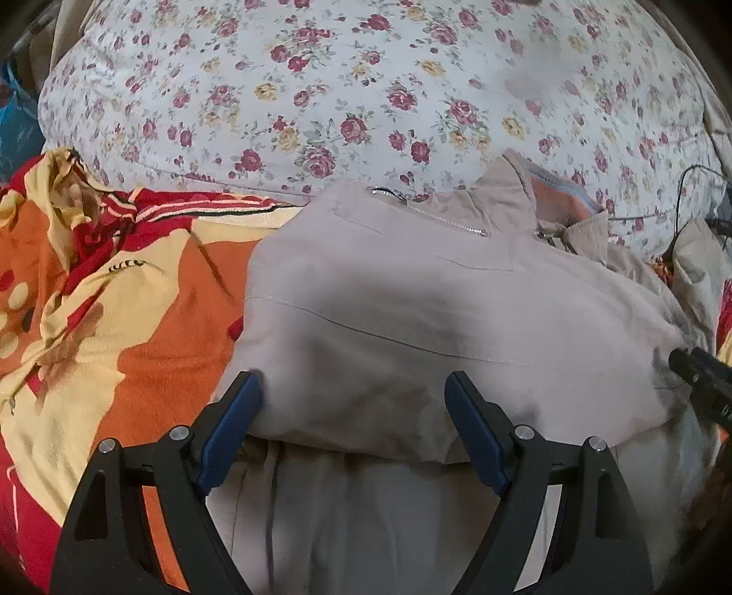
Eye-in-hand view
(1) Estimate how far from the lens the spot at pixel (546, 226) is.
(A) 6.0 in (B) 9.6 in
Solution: B
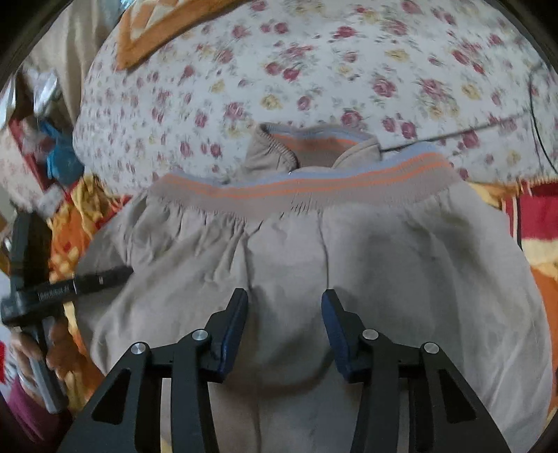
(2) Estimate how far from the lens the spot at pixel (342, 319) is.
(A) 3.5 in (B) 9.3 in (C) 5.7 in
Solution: A
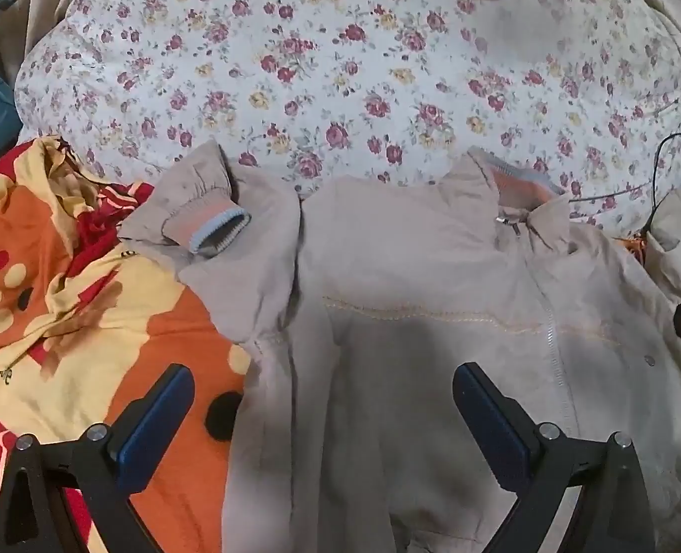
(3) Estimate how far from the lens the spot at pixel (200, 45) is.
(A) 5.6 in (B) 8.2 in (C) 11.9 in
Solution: C
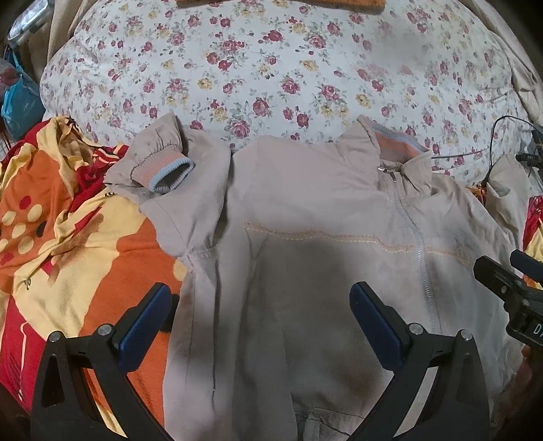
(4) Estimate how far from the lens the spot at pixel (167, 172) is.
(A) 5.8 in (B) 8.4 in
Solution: B
